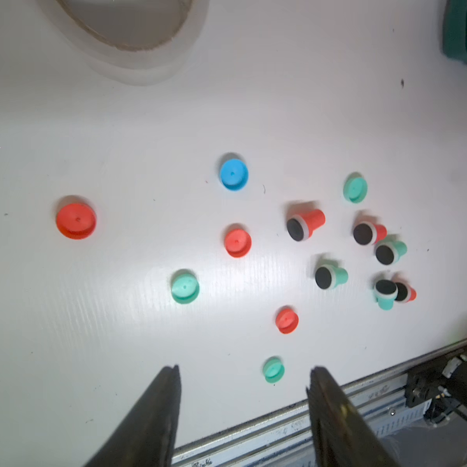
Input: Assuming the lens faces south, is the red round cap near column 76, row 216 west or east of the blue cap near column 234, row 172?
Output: East
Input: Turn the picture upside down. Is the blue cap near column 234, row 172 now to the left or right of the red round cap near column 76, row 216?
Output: Left
